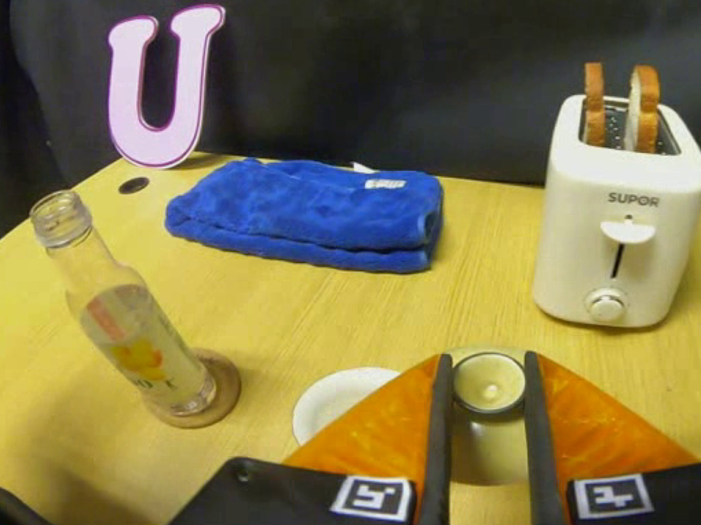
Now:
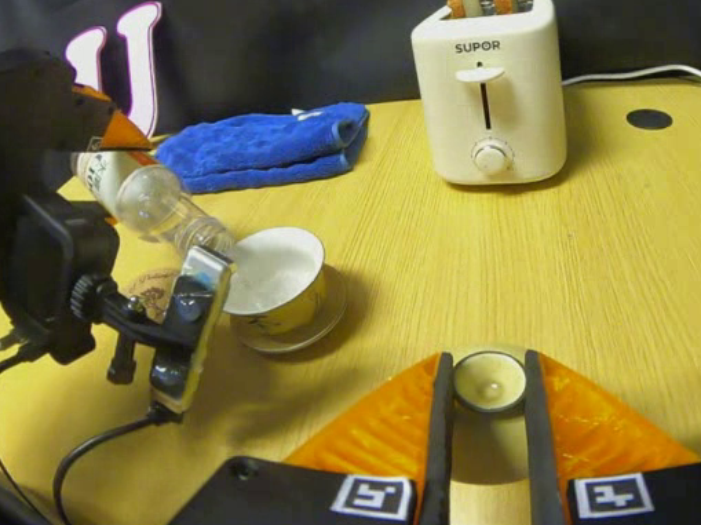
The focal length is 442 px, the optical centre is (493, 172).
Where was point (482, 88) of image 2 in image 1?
[623, 244]
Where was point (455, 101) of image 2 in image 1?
[586, 245]
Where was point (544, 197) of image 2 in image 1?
[644, 343]
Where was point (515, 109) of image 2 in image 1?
[648, 266]
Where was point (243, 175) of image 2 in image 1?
[301, 248]
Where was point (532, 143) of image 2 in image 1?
[651, 297]
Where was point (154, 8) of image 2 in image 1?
[218, 14]
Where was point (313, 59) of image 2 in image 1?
[387, 111]
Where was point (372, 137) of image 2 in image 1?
[449, 225]
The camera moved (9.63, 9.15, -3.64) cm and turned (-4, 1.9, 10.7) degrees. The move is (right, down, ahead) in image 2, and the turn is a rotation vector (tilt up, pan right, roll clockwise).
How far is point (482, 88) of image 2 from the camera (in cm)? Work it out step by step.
Match in image 1: (623, 244)
Lens distortion: too large to triangulate
Depth by eye ≈ 34.2 cm
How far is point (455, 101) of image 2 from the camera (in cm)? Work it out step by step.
Match in image 1: (586, 245)
Lens distortion: too large to triangulate
Depth by eye ≈ 35.3 cm
